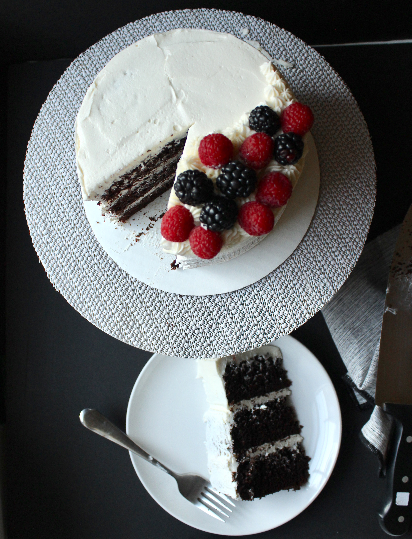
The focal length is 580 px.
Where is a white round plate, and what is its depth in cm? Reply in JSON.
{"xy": [207, 277], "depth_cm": 48.8}
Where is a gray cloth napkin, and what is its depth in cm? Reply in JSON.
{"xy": [364, 332], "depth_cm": 55.6}
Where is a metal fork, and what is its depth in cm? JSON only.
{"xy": [183, 480], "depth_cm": 56.8}
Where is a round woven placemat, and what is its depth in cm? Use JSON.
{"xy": [231, 308], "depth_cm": 49.0}
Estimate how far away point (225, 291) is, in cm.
48.6
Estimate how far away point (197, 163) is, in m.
0.434
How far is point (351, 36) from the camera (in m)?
0.585
